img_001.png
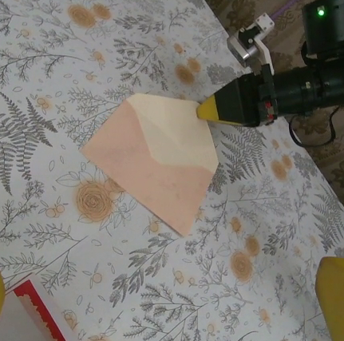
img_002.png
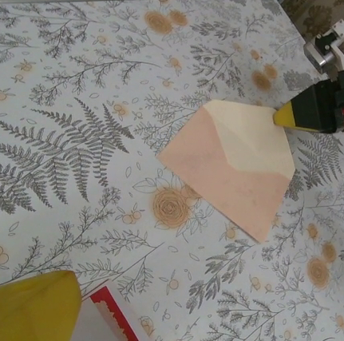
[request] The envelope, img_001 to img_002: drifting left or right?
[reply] right
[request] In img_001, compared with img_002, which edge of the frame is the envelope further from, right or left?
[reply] right
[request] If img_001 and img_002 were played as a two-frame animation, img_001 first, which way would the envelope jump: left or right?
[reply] right
